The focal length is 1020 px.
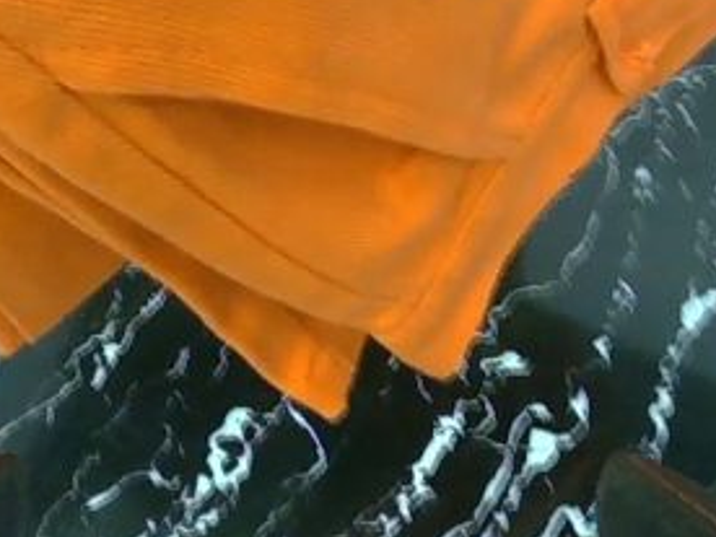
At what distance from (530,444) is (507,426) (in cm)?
1.5

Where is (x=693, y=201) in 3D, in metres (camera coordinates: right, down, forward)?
(0.179, -0.035, 0.555)

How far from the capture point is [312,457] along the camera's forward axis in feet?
1.70

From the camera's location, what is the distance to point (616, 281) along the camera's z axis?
54.0 centimetres

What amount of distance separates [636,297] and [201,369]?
0.768ft

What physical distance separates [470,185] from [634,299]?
28.3 centimetres

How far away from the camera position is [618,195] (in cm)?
56.2

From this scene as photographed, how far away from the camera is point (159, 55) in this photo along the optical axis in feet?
0.58

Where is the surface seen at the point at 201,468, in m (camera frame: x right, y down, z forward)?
(-0.082, 0.105, 0.523)

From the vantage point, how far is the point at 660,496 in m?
0.12

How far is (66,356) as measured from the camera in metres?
0.56

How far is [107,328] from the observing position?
0.57 m

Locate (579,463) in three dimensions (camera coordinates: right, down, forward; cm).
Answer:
(10.9, 9.6, 49.8)

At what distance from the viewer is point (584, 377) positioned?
518mm

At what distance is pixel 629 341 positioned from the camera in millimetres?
523

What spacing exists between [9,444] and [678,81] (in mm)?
426

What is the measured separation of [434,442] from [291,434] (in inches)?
2.92
